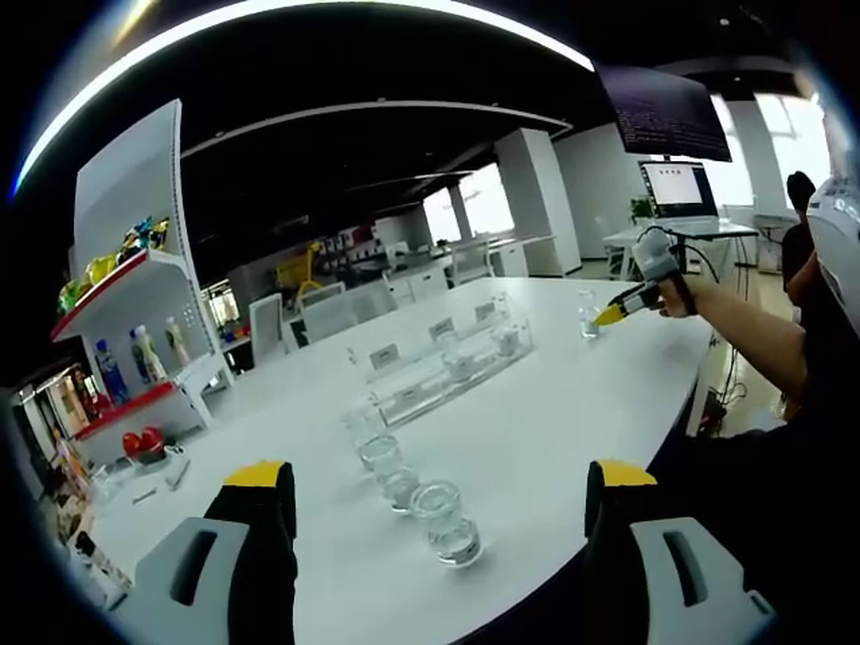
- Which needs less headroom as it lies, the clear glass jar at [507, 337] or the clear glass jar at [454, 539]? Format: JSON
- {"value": "clear glass jar at [507, 337]"}
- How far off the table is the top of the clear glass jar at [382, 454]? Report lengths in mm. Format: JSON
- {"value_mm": 89}
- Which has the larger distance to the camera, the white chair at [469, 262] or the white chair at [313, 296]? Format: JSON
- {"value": "white chair at [469, 262]"}
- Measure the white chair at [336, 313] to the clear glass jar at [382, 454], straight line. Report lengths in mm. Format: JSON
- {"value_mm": 1125}
